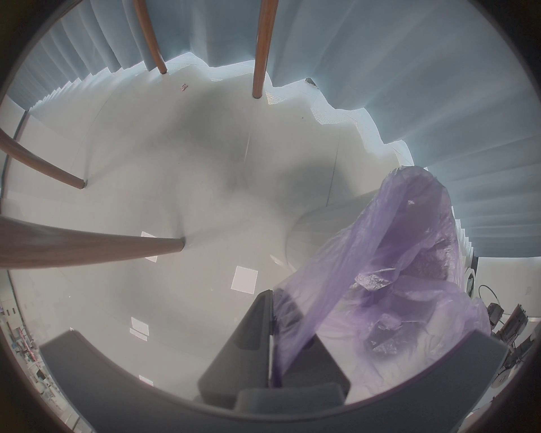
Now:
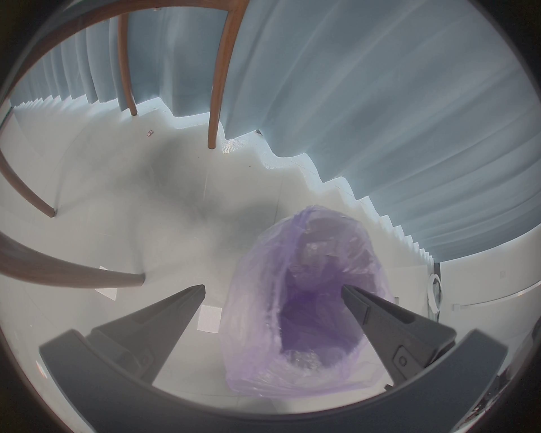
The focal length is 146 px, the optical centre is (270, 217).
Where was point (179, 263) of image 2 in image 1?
[224, 226]
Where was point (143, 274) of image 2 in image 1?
[183, 238]
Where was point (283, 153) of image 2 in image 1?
[341, 105]
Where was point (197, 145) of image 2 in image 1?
[239, 94]
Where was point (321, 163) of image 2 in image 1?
[382, 120]
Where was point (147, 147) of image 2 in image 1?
[182, 102]
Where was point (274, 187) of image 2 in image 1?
[330, 143]
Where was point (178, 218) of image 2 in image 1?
[223, 175]
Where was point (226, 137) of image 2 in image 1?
[274, 84]
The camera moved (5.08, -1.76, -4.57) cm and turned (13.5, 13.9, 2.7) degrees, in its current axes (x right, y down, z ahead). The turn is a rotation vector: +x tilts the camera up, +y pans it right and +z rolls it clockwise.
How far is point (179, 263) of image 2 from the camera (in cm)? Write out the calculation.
Match in image 1: (224, 226)
Lens distortion: too large to triangulate
Estimated depth ≈ 30.7 cm
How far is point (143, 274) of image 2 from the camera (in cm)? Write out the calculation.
Match in image 1: (183, 238)
Lens distortion: too large to triangulate
Estimated depth ≈ 26.2 cm
